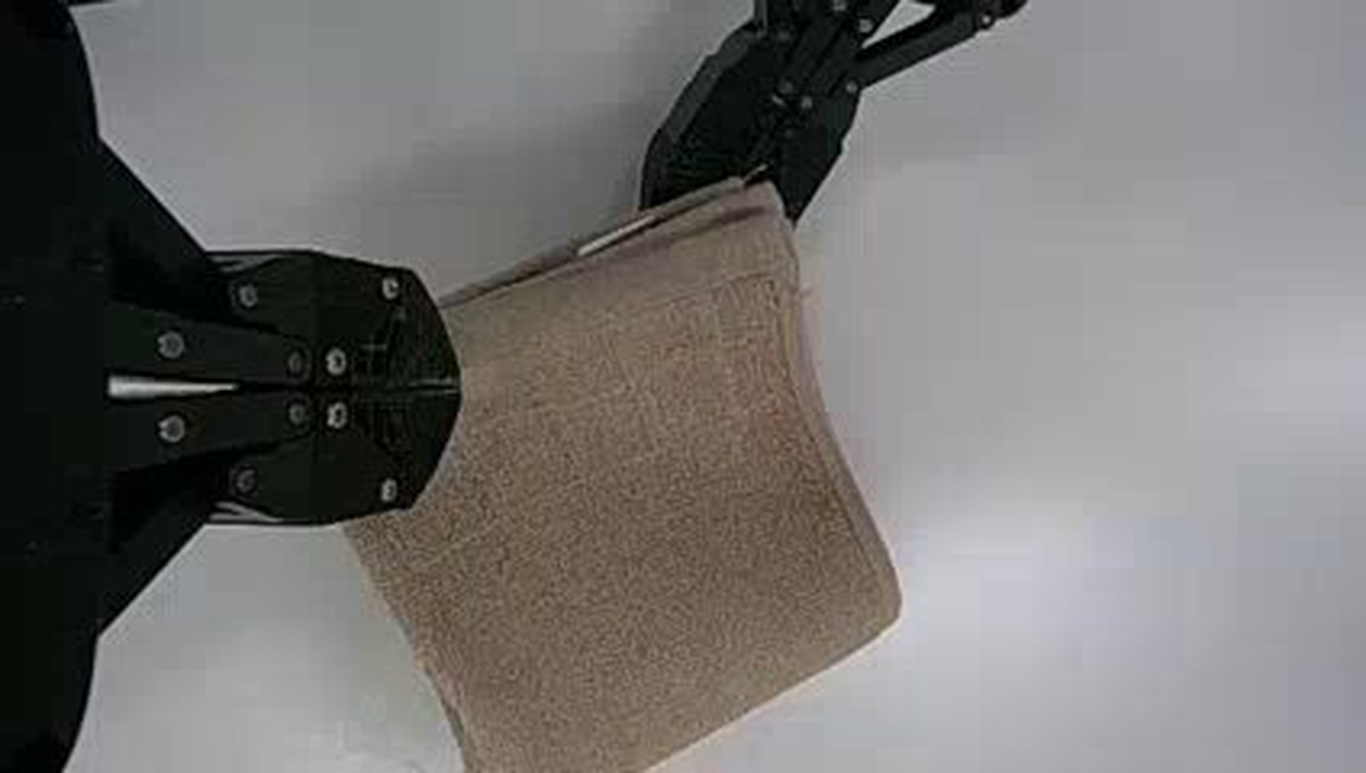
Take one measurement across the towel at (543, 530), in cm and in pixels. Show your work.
Physical size ~ 15.7 cm
Edge pixels: (385, 592), (826, 420)
Size in pixels = sqrt((826 - 385)**2 + (592 - 420)**2) = 473 px
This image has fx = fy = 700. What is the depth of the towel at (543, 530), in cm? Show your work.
Depth = focal length * physical size / size in pixels = 700 * 15.7 / 473 = 23.2 cm
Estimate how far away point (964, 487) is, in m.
0.336
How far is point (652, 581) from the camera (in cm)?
24.1
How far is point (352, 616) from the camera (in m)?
0.255
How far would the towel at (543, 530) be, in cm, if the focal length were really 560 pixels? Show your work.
Depth = focal length * physical size / size in pixels = 560 * 15.7 / 473 = 18.6 cm
